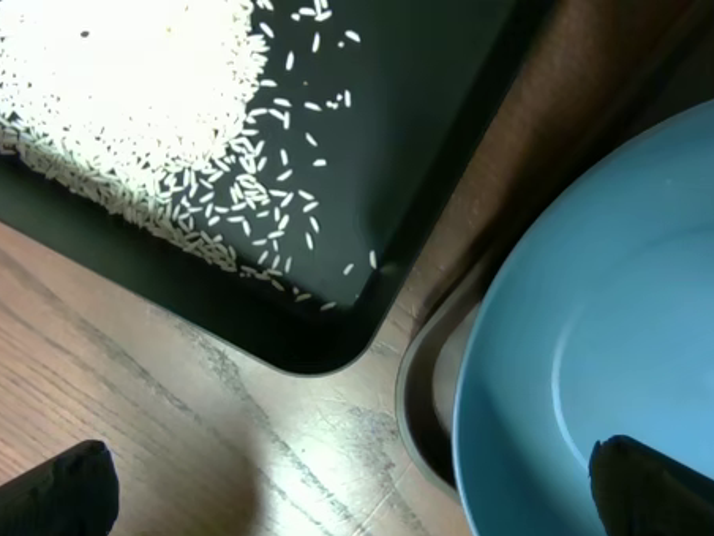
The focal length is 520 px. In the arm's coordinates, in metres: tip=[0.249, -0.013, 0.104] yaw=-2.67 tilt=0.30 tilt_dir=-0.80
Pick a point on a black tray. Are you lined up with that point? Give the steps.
Black tray: at (428, 71)
Spot straight below the gripper: (368, 344)
Offset right in the picture ≈ 0.020 m
Offset up in the picture ≈ 0.093 m
Picture right, in the arm's axes = (cos(yaw), sin(yaw)) = (cos(-2.67), sin(-2.67)) = (-0.891, -0.454)
Picture up, in the arm's axes = (-sin(yaw), cos(yaw)) = (0.454, -0.891)
Move = offset right * picture right + offset up * picture up = 0.020 * (-0.891, -0.454) + 0.093 * (0.454, -0.891) = (0.024, -0.092) m
Target = tip + move = (0.249, -0.013) + (0.024, -0.092) = (0.273, -0.105) m
Length of the move = sqrt(0.024^2 + (-0.092)^2) = 0.095 m
Lined up (within 0.02 m)? 0.095 >= 0.02, so no
